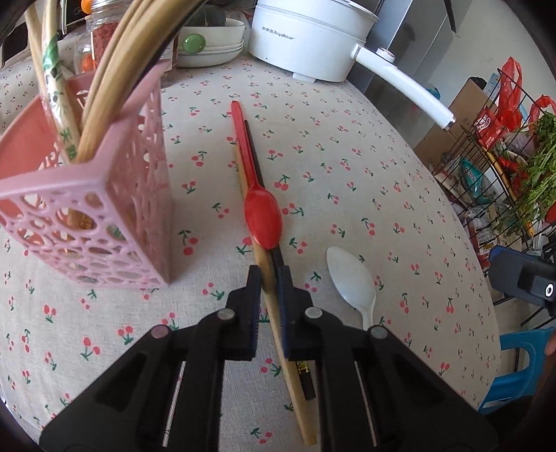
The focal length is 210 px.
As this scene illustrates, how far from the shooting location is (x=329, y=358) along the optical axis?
0.179 feet

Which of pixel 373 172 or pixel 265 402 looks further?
pixel 373 172

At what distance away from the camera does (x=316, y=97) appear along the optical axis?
0.294m

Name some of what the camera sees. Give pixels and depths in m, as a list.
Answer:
- white spoon [353, 285]: 0.129 m
- pink perforated utensil basket [104, 223]: 0.047 m
- wooden chopstick [295, 389]: 0.093 m
- red spoon [261, 212]: 0.141 m

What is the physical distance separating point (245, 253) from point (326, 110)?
249 mm

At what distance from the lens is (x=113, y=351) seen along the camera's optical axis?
0.267 ft

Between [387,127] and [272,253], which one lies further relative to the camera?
[387,127]

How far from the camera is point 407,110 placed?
915 millimetres

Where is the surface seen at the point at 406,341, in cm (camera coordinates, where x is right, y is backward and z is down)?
(11.1, -12.4, 9.8)

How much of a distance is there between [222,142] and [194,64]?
186 millimetres

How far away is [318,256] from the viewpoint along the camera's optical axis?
0.488ft

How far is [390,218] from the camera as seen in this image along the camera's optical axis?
191 mm

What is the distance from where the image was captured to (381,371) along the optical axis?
46 mm

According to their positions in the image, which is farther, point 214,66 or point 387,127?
point 387,127

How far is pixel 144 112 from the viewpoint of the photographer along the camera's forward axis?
0.061 meters

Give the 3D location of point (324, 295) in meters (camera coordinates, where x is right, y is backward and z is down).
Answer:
(0.037, -0.134, 0.051)

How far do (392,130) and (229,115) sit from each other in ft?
0.943

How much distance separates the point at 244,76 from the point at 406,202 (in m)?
0.288
